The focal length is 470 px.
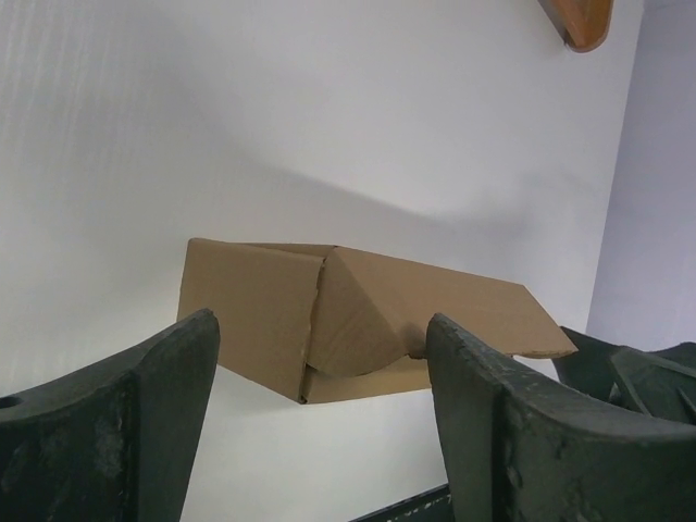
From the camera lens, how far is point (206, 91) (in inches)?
8.61

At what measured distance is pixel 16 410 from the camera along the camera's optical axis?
0.226 feet

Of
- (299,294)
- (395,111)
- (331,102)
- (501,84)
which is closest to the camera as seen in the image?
(299,294)

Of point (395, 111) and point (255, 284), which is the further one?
point (395, 111)

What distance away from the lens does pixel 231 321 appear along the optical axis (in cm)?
18.6

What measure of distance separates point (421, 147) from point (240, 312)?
219 millimetres

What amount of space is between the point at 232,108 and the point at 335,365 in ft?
0.473

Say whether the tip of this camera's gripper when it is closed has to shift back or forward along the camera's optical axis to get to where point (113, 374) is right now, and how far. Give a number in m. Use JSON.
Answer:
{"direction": "back", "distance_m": 0.059}

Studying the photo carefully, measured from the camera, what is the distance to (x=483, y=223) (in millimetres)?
436

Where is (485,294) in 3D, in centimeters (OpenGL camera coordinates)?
(6.7, -1.6, -22.9)

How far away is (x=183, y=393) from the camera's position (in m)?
0.114

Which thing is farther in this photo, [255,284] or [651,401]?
[651,401]

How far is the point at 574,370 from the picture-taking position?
0.295m

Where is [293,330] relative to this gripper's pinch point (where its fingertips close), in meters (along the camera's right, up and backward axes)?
(-0.010, -0.005, -0.013)

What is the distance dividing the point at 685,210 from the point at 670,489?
31.94 inches

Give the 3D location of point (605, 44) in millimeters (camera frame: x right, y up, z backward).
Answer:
(341, 288, -624)

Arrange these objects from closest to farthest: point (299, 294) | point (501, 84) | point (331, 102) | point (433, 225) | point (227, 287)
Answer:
point (299, 294)
point (227, 287)
point (331, 102)
point (433, 225)
point (501, 84)

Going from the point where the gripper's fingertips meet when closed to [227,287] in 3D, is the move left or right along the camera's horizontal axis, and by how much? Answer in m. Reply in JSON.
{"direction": "left", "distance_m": 0.040}

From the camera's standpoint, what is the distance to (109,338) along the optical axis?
20.0 centimetres

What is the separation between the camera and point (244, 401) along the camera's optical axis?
0.258 meters

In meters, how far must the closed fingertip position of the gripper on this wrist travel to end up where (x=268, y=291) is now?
0.033

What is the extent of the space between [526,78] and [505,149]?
80 mm

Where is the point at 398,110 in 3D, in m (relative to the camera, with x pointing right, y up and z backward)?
(0.035, 0.104, -0.324)

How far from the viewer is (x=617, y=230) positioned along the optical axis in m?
0.755

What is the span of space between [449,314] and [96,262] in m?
0.145

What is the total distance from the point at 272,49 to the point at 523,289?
198 mm

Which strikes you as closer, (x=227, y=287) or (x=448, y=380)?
(x=448, y=380)
